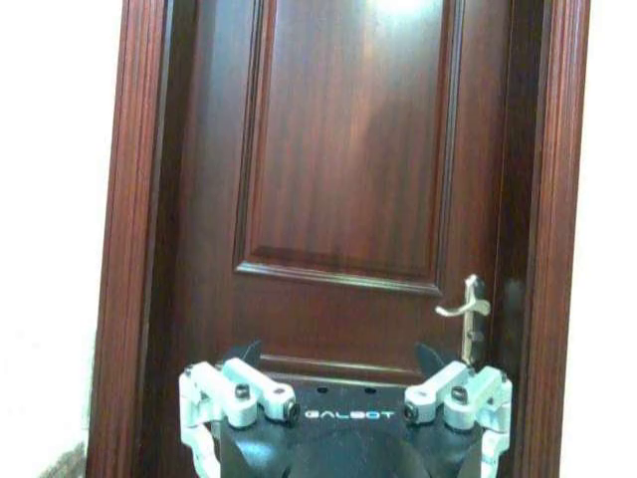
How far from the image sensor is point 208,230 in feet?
2.127

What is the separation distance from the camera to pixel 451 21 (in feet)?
2.314

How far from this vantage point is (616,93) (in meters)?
0.632

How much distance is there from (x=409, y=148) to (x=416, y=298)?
240 mm

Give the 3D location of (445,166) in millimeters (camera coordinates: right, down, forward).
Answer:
(264, -123, 699)

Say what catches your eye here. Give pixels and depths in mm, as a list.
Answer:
- door handle (466, 308): 675 mm
- dark wooden door (347, 179): 680 mm

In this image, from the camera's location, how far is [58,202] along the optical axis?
21.05 inches

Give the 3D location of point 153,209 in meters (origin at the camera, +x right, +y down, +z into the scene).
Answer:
(-0.287, -0.042, 0.545)

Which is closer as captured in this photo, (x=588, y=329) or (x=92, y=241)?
(x=92, y=241)

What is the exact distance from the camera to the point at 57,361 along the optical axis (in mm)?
514

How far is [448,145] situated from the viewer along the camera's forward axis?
0.700 metres

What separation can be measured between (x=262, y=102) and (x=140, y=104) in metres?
0.225

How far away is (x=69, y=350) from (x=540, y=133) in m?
0.878

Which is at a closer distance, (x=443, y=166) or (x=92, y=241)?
(x=92, y=241)

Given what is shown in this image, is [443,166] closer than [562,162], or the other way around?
[562,162]

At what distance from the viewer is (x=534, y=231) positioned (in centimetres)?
60.7

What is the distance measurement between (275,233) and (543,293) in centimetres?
51.7

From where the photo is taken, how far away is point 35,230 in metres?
0.530
